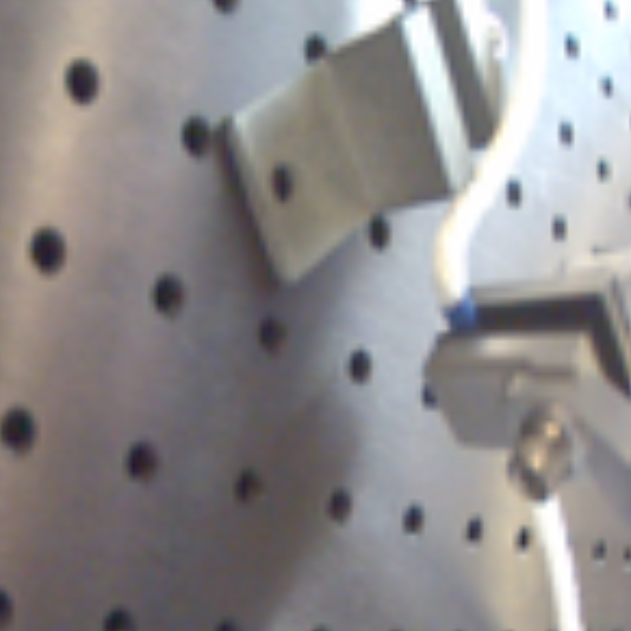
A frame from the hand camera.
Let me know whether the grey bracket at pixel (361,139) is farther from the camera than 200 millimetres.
no
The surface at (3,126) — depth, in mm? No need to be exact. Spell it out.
one hundred nine millimetres
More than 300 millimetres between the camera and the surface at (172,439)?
no
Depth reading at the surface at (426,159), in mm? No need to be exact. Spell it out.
one hundred thirty-seven millimetres
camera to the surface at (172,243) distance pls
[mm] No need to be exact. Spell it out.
one hundred twenty-nine millimetres
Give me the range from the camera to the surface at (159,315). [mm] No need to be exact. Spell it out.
one hundred twenty-seven millimetres
